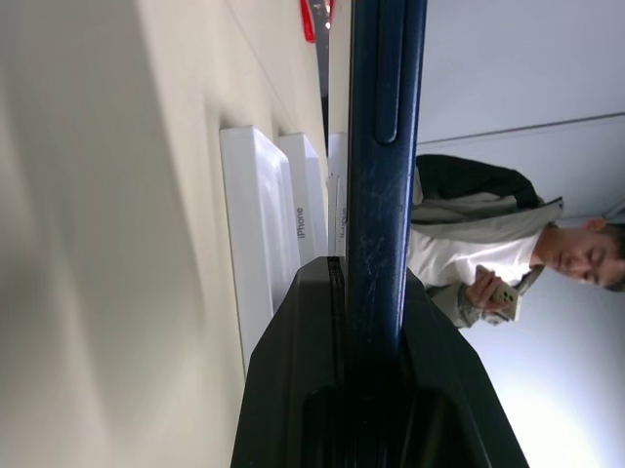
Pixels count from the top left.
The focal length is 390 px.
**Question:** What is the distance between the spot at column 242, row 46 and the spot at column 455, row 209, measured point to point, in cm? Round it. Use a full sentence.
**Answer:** Between the spot at column 242, row 46 and the spot at column 455, row 209, the distance is 87 cm.

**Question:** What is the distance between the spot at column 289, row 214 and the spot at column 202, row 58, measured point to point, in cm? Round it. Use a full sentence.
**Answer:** Between the spot at column 289, row 214 and the spot at column 202, row 58, the distance is 15 cm.

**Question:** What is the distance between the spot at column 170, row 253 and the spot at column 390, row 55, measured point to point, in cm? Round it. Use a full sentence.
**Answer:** Between the spot at column 170, row 253 and the spot at column 390, row 55, the distance is 12 cm.

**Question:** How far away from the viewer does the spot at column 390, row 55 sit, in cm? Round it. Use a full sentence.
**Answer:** In camera coordinates, the spot at column 390, row 55 has a depth of 6 cm.

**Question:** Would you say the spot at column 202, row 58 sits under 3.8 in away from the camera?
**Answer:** no

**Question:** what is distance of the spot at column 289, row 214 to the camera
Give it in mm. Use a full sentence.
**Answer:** The camera sees the spot at column 289, row 214 at a depth of 332 mm.

